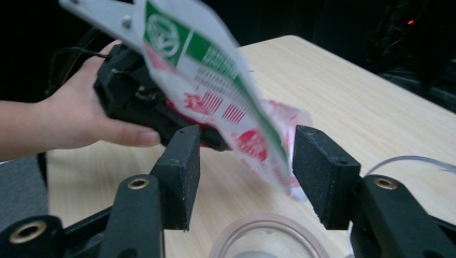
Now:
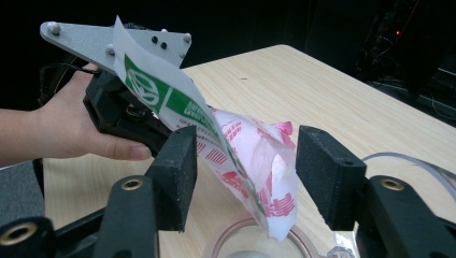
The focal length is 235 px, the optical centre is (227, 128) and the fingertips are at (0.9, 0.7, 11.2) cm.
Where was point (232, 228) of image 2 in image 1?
[240, 231]
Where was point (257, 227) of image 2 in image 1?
[265, 229]
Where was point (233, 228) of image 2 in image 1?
[241, 230]
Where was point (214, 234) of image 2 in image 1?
[220, 237]
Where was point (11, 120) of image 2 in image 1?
[18, 110]
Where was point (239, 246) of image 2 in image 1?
[246, 247]
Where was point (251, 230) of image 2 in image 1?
[259, 232]
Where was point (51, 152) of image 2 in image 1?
[58, 139]
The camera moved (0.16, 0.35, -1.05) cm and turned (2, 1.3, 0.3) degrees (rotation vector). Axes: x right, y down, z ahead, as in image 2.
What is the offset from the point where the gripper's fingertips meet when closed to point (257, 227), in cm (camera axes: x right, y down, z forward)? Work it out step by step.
Match in image 1: (265, 229)
Lens distortion: small
Corrected for the turn = (265, 229) rotated by (-2, -1.3, -0.3) degrees = (261, 238)
Parallax in y = 238 - 227 = 11 px
Pixels from centre = 238 - 128 = 110 px
Depth = (focal length * move down - pixels from centre * move ahead) / parallax = (235 * 0.35 - 110 * (-1.05)) / 11 = (82.25 - (-115.5)) / 11 = 197.75 / 11 = 18.0 cm
Right of the camera = (x - centre x) * depth / focal length = (257 - 227) * 18.0 / 235 = 2.3 cm
Down from the camera = (y - centre y) * depth / focal length = (227 - 128) * 18.0 / 235 = 7.6 cm
Offset = (right, down, depth) - fingertips = (2.3, 7.6, 18.0) - (0.9, 0.7, 11.2) = (1.4, 6.9, 6.8) cm
Between the fingers? no
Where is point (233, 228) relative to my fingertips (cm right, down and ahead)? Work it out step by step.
Match in image 1: (241, 230)
Lens distortion: small
Corrected for the turn = (241, 230) rotated by (-2, -1.3, -0.3) degrees = (236, 240)
Parallax in y = 240 - 228 = 12 px
Pixels from centre = 240 - 128 = 112 px
Depth = (focal length * move down - pixels from centre * move ahead) / parallax = (235 * 0.35 - 112 * (-1.05)) / 12 = (82.25 - (-117.6)) / 12 = 199.85 / 12 = 16.7 cm
Right of the camera = (x - centre x) * depth / focal length = (233 - 227) * 16.7 / 235 = 0.4 cm
Down from the camera = (y - centre y) * depth / focal length = (228 - 128) * 16.7 / 235 = 7.1 cm
Offset = (right, down, depth) - fingertips = (0.4, 7.1, 16.7) - (0.9, 0.7, 11.2) = (-0.5, 6.4, 5.5) cm
Between the fingers? no
